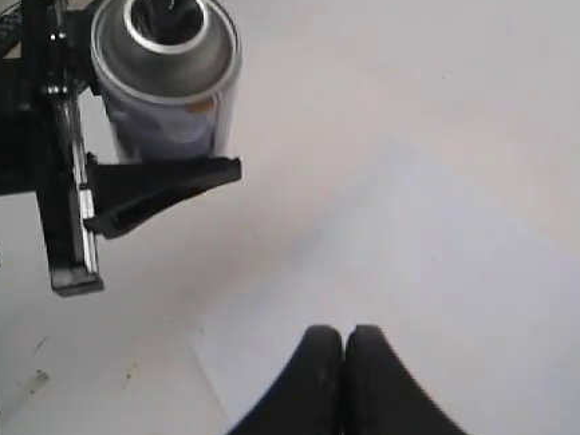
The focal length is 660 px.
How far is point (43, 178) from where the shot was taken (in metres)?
0.34

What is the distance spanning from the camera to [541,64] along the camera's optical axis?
0.47 m

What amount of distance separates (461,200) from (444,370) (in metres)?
0.12

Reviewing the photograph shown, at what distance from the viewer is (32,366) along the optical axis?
0.64 meters

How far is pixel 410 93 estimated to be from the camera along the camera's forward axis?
546 millimetres

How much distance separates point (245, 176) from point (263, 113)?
0.273ft

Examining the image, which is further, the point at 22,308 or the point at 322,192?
the point at 22,308

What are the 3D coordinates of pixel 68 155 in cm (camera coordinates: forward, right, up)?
(34.1, -11.0, 3.1)

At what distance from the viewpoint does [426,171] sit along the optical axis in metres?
0.48

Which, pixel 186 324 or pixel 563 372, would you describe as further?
pixel 186 324

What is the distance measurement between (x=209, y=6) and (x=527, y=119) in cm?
24.5

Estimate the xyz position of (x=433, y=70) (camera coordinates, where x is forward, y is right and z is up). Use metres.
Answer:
(0.546, 0.120, 0.123)

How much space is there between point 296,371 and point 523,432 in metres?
0.27

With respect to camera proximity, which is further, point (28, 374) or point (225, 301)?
point (28, 374)

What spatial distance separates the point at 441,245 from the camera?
1.409 ft

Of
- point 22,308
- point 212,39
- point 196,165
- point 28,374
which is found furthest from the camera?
point 22,308

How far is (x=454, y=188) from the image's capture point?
45.3 centimetres

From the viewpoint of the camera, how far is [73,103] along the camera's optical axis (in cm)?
34.4

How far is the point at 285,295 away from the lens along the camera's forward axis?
0.49 metres

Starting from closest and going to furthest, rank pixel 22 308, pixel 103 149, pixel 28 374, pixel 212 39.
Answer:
pixel 212 39, pixel 28 374, pixel 22 308, pixel 103 149

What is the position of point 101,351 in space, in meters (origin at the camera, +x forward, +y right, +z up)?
(0.589, -0.164, -0.117)

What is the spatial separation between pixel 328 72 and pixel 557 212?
308 mm

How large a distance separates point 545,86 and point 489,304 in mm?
176
